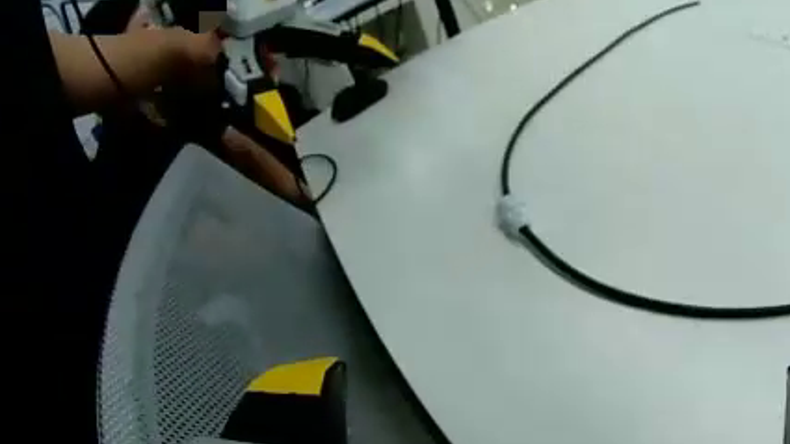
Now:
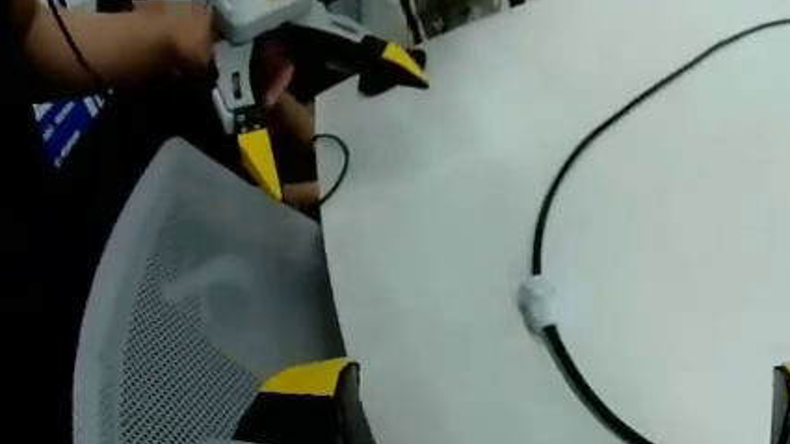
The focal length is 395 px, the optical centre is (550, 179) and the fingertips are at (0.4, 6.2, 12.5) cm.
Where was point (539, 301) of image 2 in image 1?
[513, 210]
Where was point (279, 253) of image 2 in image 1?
[289, 243]
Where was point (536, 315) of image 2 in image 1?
[512, 220]
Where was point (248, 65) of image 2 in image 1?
[253, 53]
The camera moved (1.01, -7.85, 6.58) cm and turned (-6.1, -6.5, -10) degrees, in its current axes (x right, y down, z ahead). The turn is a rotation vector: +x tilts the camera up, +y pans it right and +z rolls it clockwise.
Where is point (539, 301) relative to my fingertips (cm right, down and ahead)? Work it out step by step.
Match in image 1: (513, 210)
Lens distortion: small
With the camera's turn undone = (513, 210) rotated by (6.1, 6.5, 10) degrees = (557, 165)
Parallax in y = 165 - 301 = -136 px
Pixels from centre = 165 - 179 = -14 px
Depth = (focal length · move down - pixels from centre · move ahead) / parallax = (395 · (-7.85) - (-14) · 6.58) / (-136) = (-3100.75 - (-92.12)) / (-136) = -3008.63 / (-136) = 22.1 cm
Right of the camera ≈ -0.6 cm
Down from the camera ≈ 7.1 cm
Offset = (right, down, depth) - fingertips = (-0.6, 7.1, 22.1) - (0.4, 6.2, 12.5) = (-1.0, 0.9, 9.6) cm
Is that point where the fingertips would close? no
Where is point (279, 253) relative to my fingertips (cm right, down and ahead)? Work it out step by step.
Match in image 1: (289, 243)
Lens distortion: too large to triangulate
Depth by eye ≈ 26.7 cm
Right of the camera ≈ -22.5 cm
Down from the camera ≈ 6.2 cm
Offset = (right, down, depth) - fingertips = (-22.5, 6.2, 26.7) - (0.4, 6.2, 12.5) = (-22.9, 0.0, 14.2) cm
Is that point where the fingertips would close? no
